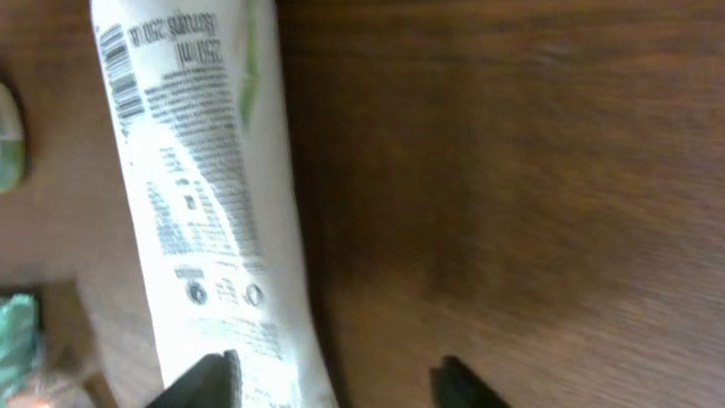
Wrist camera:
Prompt: if the hand moves 60 millimetres straight ahead, does it still fall short of the tube at (186, 33)
Answer in JSON.
Response: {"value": false}

Prompt: L/R offset to the tube at (186, 33) from the tips, in mm? Answer in JSON. Positive means right.
Response: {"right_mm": -35}

Prompt: how about the tube at (186, 33), up or down from the gripper axis in the gripper cam? Answer in JSON.
Response: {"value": "up"}

